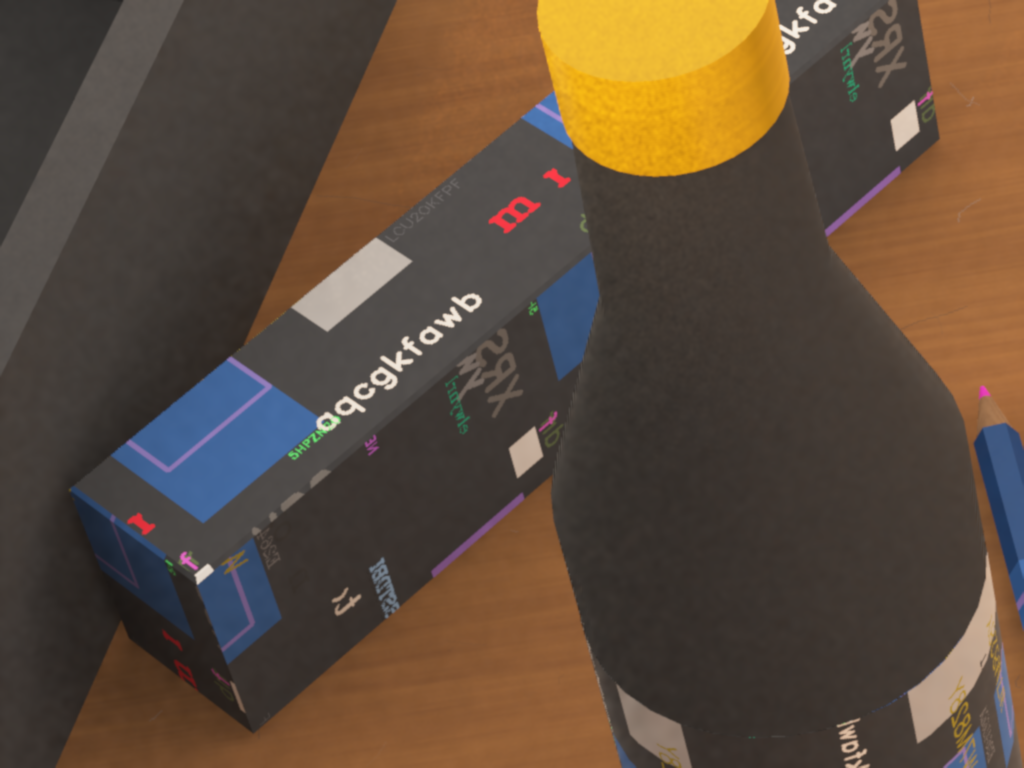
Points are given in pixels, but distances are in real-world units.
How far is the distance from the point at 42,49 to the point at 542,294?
0.174 metres

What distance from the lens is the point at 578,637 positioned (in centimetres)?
78.9

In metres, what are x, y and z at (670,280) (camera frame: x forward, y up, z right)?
(0.574, 0.014, 0.021)

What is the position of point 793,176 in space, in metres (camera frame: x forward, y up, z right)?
(0.572, 0.027, 0.037)

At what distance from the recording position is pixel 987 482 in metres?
0.788

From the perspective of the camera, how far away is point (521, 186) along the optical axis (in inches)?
31.67

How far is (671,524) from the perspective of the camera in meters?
0.599

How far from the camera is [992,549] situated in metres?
0.785

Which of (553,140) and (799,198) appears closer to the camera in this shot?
(799,198)

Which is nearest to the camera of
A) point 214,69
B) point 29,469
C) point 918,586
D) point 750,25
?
point 750,25

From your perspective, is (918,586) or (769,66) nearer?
(769,66)

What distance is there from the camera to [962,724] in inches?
25.09

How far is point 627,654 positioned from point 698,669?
0.043ft

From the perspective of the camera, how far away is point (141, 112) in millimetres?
797

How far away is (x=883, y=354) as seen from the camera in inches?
23.65

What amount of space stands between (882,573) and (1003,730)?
61 millimetres

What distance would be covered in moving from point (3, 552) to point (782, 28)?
0.584ft
